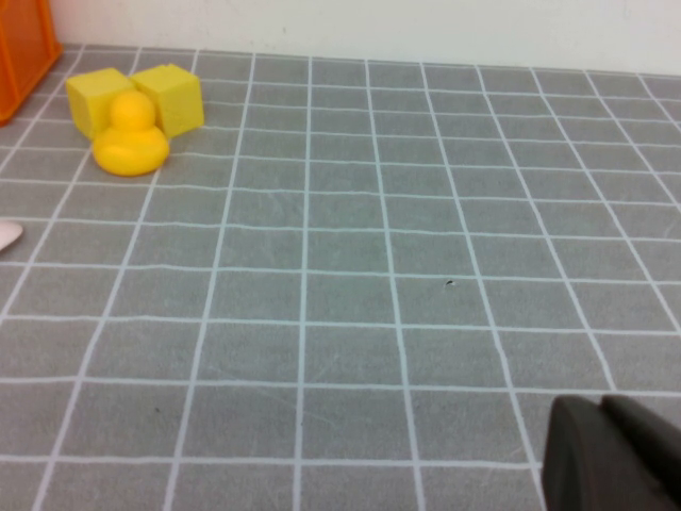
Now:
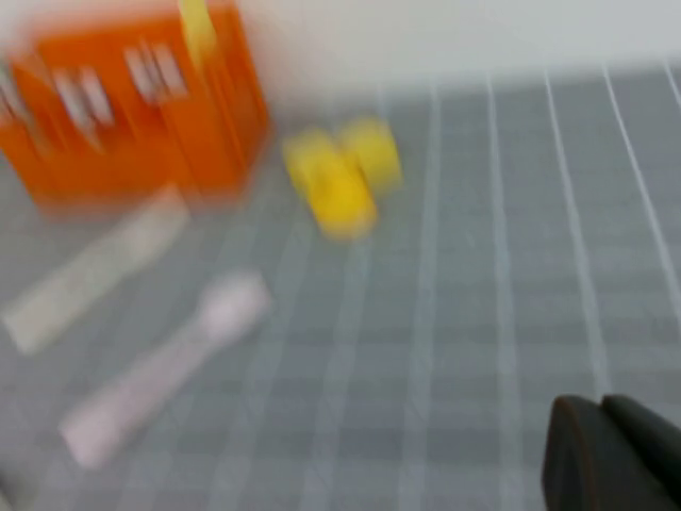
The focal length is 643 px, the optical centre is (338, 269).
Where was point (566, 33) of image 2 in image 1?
[389, 15]
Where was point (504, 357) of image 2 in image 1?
[292, 305]
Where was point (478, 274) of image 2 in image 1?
[275, 223]
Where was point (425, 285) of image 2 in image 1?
[213, 230]
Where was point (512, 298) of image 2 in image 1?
[308, 249]
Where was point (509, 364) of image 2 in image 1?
[295, 312]
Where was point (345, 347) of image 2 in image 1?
[102, 287]
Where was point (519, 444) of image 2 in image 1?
[296, 394]
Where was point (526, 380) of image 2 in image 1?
[312, 329]
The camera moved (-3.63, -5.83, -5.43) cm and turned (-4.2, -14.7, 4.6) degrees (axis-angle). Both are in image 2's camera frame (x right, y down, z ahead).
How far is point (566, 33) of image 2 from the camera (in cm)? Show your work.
In image 1: (389, 15)
Lens distortion: small
Without the rotation = (389, 15) rotated by (4.2, 14.7, -4.6) degrees = (542, -67)
Shift in y = -67 - 33 = -100 px
Pixels from centre = -67 - 269 = -336 px
Depth = (focal length * move down - pixels from centre * move ahead) / shift = (643 * (-5.83) - (-336) * (-5.43)) / (-100) = (-3748.69 - 1824.48) / (-100) = -5573.17 / (-100) = 55.7 cm
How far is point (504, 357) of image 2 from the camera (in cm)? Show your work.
In image 1: (292, 305)
Lens distortion: small
Without the rotation = (292, 305) rotated by (4.2, 14.7, -4.6) degrees = (459, 255)
Shift in y = 255 - 357 = -102 px
Pixels from centre = 255 - 269 = -14 px
Depth = (focal length * move down - pixels from centre * move ahead) / shift = (643 * (-5.83) - (-14) * (-5.43)) / (-102) = (-3748.69 - 76.02) / (-102) = -3824.71 / (-102) = 37.5 cm
